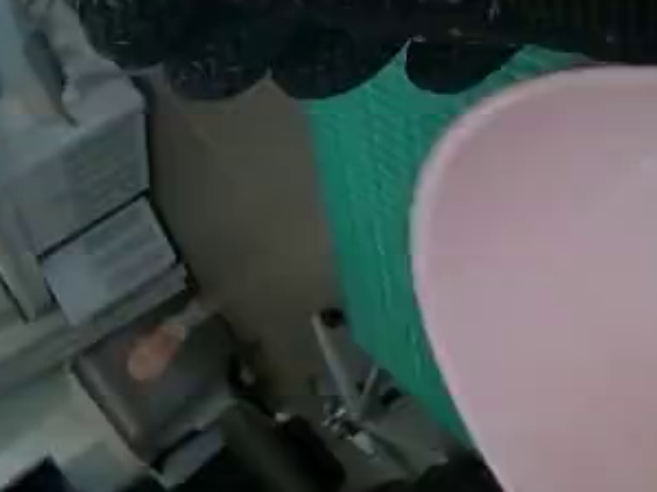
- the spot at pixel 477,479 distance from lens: 1.80 m
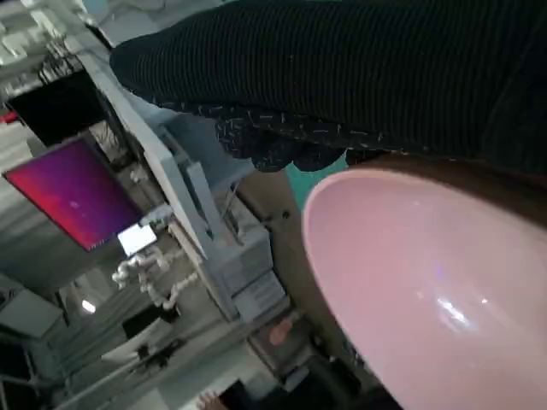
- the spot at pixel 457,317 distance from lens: 0.17 m
